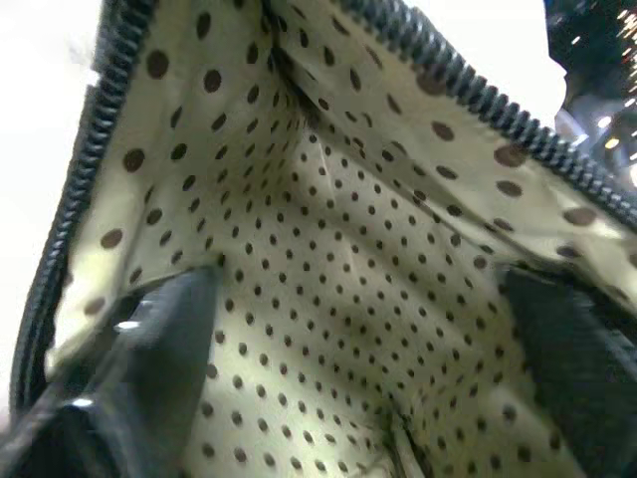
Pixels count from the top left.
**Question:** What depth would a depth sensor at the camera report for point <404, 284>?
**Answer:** around 13.3 centimeters

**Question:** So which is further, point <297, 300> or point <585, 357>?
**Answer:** point <297, 300>

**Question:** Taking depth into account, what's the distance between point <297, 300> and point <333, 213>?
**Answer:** around 3.3 centimeters

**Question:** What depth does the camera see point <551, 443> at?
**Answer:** around 8.3 centimeters

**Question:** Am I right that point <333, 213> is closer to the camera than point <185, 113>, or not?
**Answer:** nope

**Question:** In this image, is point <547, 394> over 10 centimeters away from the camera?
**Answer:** nope

